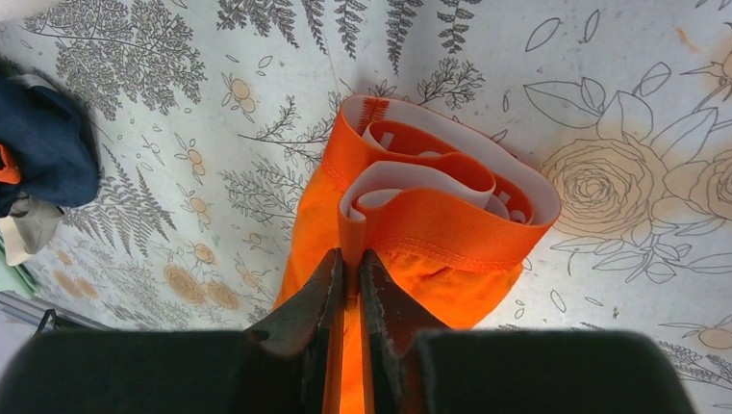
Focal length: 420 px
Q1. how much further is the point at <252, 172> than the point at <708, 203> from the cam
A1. Something like 8.3 cm.

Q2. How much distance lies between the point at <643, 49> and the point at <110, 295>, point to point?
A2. Close to 45.5 cm.

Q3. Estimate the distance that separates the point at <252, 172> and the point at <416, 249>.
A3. My estimate is 11.1 cm.

